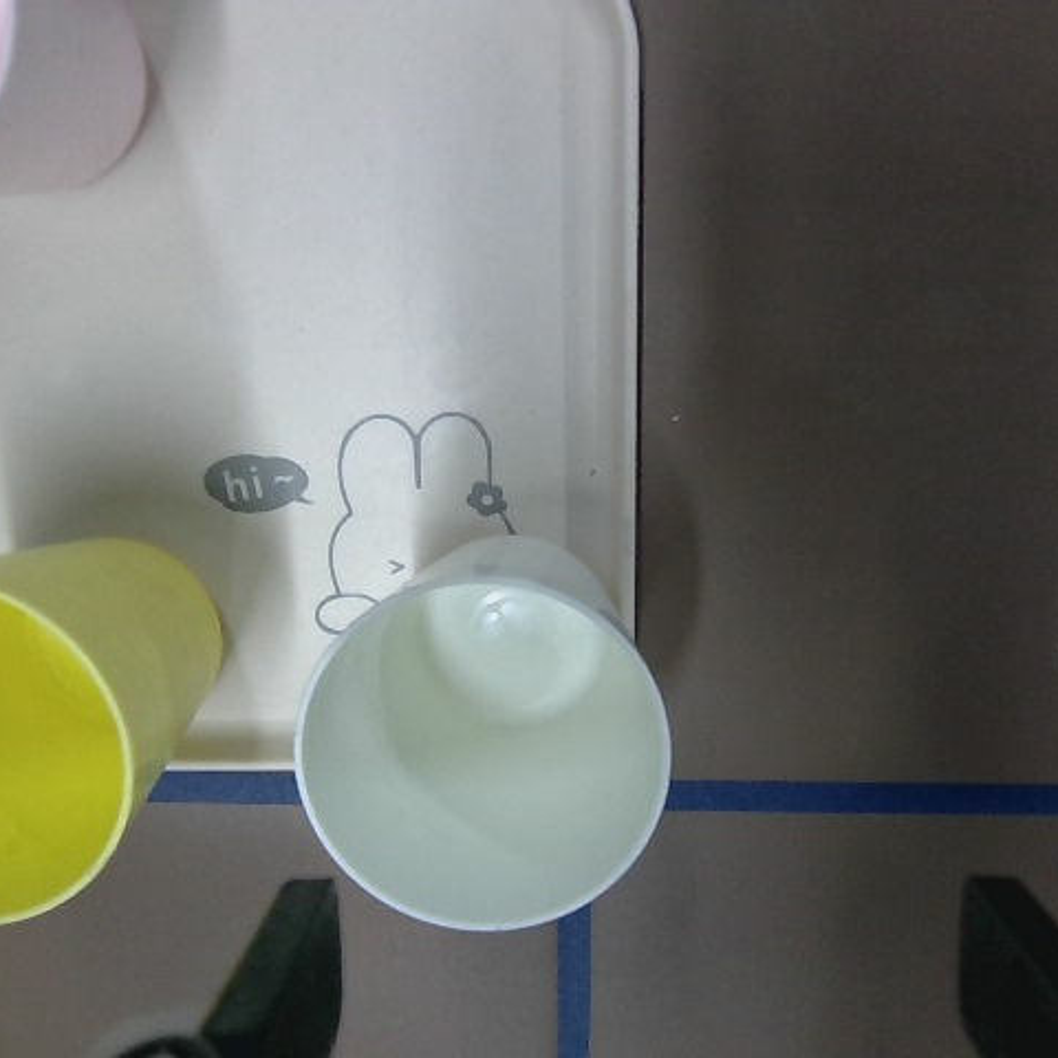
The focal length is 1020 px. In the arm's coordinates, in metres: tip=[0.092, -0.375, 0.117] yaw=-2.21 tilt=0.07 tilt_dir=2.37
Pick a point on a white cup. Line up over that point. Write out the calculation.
White cup: pixel (483, 761)
Spot straight below the gripper: (645, 767)
Gap right in the image ≈ -0.040 m
Gap up in the image ≈ -0.020 m
Image right, in the arm's axes = (cos(yaw), sin(yaw)) = (cos(-2.21), sin(-2.21)) = (-0.597, -0.803)
Image up, in the arm's axes = (-sin(yaw), cos(yaw)) = (0.803, -0.597)
Move = gap right × image right + gap up × image up = -0.040 × (-0.597, -0.803) + (-0.020) × (0.803, -0.597) = (0.008, 0.044) m
Goal = tip + move = (0.092, -0.375) + (0.008, 0.044) = (0.100, -0.331) m
Distance to move = √(0.008² + 0.044²) = 0.045 m
Already lined up (within 0.02 m)? 0.045 ≥ 0.02, so no
